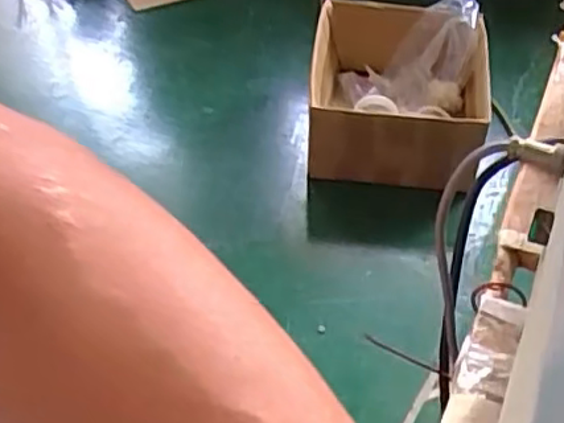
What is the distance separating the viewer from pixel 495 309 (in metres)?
0.427

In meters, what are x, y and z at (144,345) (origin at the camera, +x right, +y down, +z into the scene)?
(-0.033, 0.033, 0.203)

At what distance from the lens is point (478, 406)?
0.386 m

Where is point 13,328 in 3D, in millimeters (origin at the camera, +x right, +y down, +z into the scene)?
(-69, 30, 219)

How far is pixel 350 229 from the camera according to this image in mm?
1530

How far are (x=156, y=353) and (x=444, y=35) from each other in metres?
1.417

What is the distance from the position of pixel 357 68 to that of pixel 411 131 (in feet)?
0.970

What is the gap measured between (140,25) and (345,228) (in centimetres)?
74.8

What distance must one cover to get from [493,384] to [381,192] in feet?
3.656

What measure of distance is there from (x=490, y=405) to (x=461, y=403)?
0.58 inches

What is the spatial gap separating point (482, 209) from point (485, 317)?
3.207 ft

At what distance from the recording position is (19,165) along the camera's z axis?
0.723 feet

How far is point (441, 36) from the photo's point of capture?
1.516m

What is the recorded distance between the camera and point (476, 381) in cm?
39.4

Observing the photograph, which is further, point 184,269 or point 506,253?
point 506,253

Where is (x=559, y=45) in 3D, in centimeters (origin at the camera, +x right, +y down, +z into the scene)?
(20.5, -12.3, 55.6)

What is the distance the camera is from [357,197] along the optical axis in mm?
1516

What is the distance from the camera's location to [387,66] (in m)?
1.616

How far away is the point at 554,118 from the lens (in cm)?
52.2
